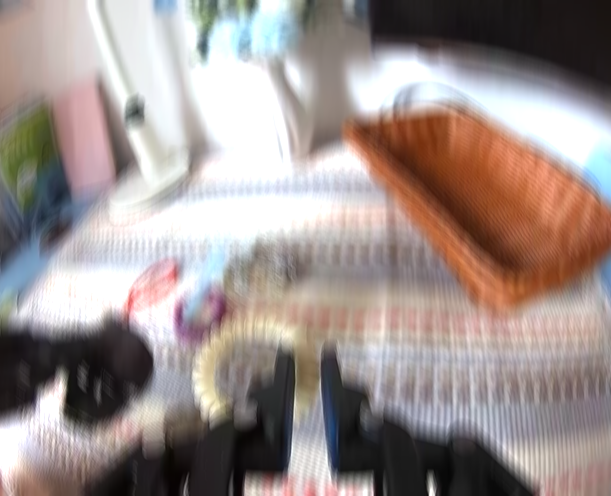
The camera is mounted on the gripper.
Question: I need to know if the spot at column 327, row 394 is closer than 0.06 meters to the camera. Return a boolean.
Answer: false

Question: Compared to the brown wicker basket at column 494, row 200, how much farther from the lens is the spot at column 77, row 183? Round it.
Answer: 0.28 meters

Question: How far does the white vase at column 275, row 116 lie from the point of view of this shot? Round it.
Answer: 0.34 meters

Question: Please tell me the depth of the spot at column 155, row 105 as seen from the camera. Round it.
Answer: 0.47 meters

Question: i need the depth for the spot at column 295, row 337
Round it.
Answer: 0.12 meters

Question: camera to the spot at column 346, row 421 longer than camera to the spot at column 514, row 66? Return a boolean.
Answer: false

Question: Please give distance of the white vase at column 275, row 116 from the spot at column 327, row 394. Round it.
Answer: 0.34 meters

